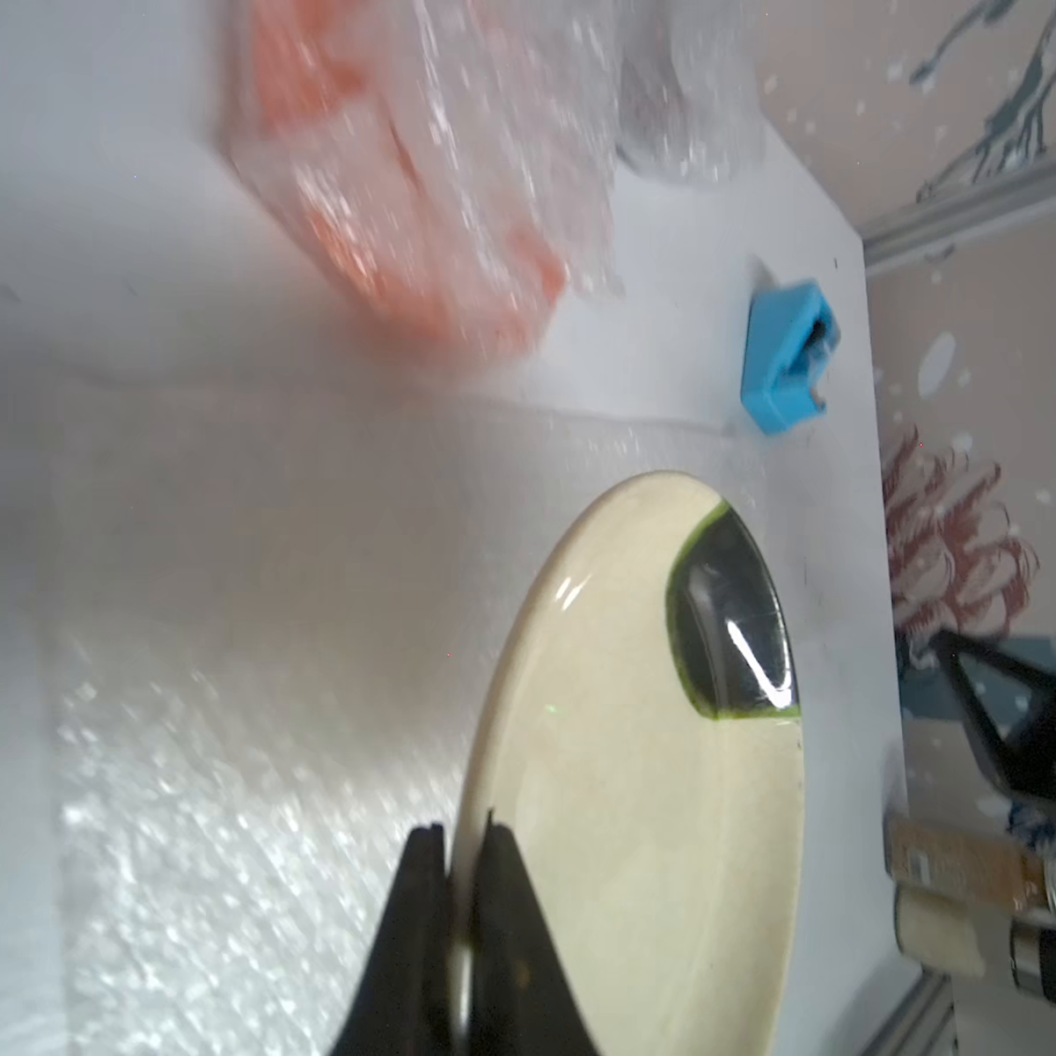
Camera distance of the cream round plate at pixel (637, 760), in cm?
14.7 cm

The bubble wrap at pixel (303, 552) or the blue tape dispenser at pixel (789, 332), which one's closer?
the bubble wrap

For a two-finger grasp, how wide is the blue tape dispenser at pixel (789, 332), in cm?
5.8 cm

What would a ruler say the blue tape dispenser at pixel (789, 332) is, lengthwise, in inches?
4.2 in

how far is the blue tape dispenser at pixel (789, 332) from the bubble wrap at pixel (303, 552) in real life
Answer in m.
0.394 m

